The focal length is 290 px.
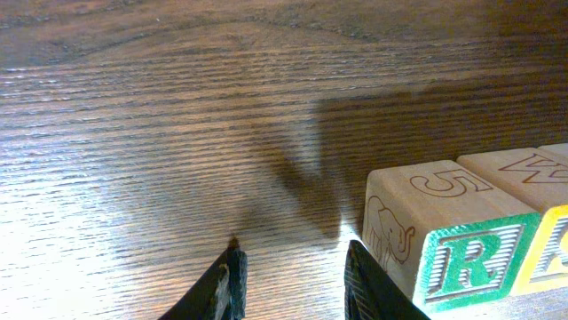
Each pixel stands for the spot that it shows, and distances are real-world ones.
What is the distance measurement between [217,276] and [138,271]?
3.7 centimetres

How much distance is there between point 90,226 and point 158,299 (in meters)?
0.035

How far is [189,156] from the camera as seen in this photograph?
79 mm

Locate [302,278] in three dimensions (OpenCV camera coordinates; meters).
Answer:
(0.006, 0.044, 0.106)

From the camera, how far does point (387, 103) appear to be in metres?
0.083

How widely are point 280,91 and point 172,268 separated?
67mm

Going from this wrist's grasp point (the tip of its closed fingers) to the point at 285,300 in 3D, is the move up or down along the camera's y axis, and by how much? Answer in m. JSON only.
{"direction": "down", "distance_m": 0.020}

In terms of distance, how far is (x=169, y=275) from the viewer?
9.5cm

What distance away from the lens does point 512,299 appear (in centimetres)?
13.8

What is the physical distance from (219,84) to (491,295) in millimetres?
93

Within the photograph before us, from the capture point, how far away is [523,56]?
84 mm

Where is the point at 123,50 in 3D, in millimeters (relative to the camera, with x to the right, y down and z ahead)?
(-37, -25, 66)

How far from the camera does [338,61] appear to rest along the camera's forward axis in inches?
2.98

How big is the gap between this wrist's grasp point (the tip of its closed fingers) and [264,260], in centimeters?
0.7

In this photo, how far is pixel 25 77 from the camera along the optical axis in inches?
2.56

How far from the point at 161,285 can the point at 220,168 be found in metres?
0.048

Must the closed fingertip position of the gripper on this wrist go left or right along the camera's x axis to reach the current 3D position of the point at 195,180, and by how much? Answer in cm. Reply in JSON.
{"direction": "left", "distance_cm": 2.5}

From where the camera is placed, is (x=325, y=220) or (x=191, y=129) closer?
(x=191, y=129)

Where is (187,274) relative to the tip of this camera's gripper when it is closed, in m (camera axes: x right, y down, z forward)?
(-0.032, 0.004, 0.001)

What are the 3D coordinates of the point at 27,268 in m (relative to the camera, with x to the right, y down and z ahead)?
(-0.077, 0.032, 0.085)

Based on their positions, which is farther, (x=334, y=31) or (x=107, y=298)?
(x=107, y=298)

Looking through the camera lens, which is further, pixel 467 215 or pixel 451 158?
pixel 451 158

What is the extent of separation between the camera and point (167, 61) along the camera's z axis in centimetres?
6.9

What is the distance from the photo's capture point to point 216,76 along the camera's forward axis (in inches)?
2.84

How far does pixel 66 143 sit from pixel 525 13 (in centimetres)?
12.7
